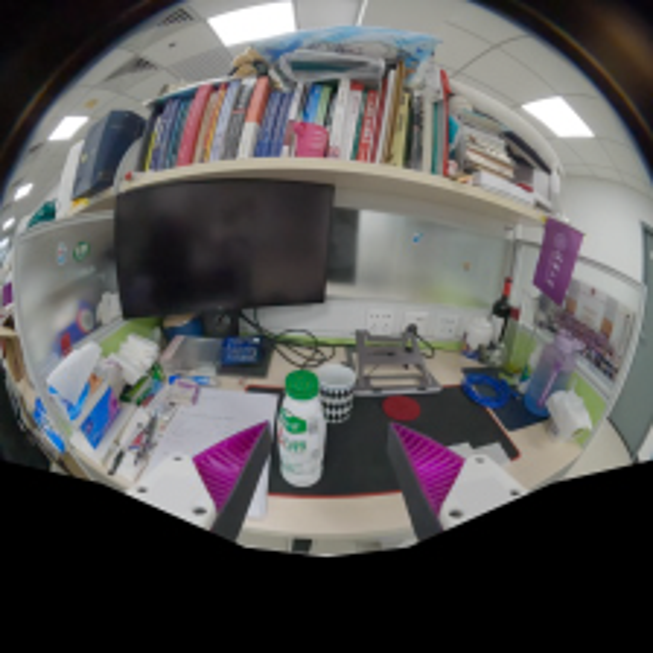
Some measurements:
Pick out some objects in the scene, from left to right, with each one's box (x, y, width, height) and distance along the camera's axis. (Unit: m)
- black monitor: [117, 178, 218, 140], 0.509 m
- white paper sheet: [149, 388, 128, 131], 0.466 m
- black desk mat: [268, 388, 251, 108], 0.420 m
- book: [268, 93, 26, 64], 0.445 m
- black and white cup: [318, 364, 38, 59], 0.527 m
- red round coaster: [382, 396, 38, 27], 0.531 m
- book: [388, 90, 23, 76], 0.422 m
- blue cable coil: [464, 373, 49, 35], 0.628 m
- black desk mat: [464, 367, 84, 64], 0.472 m
- dark wine bottle: [490, 277, 23, 67], 0.709 m

